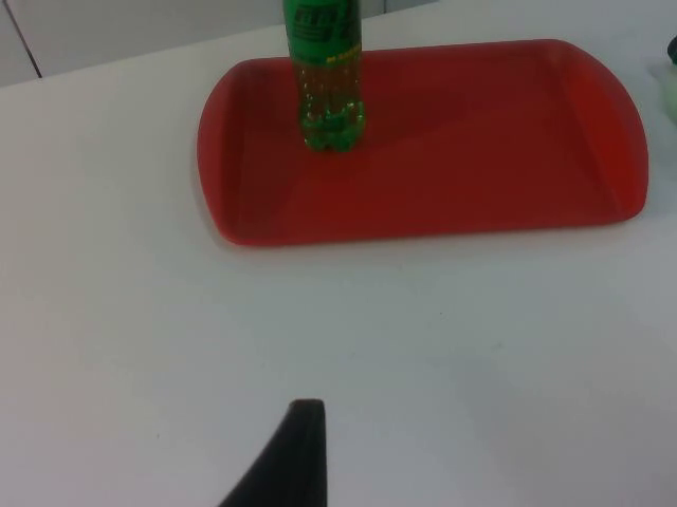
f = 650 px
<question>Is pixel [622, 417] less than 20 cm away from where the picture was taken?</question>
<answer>No</answer>
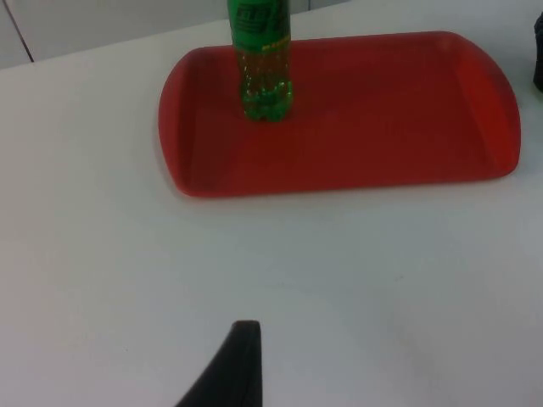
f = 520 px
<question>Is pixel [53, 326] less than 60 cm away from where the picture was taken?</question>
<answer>Yes</answer>
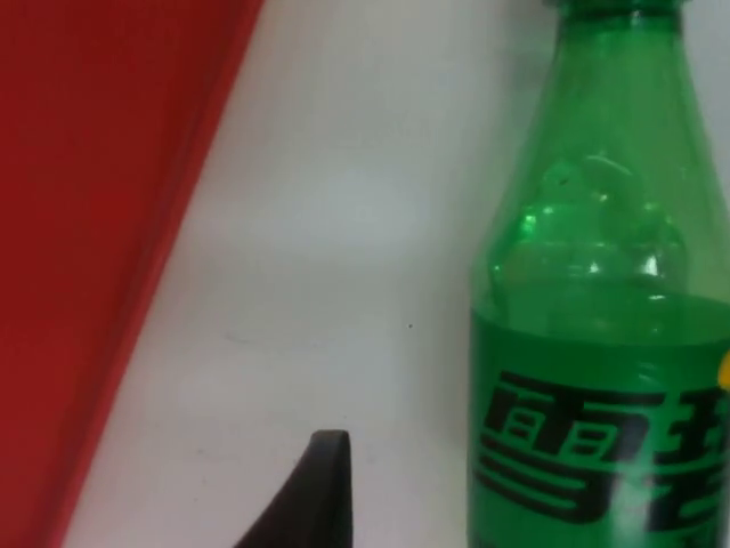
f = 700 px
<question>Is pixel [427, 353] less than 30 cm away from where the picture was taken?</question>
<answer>Yes</answer>
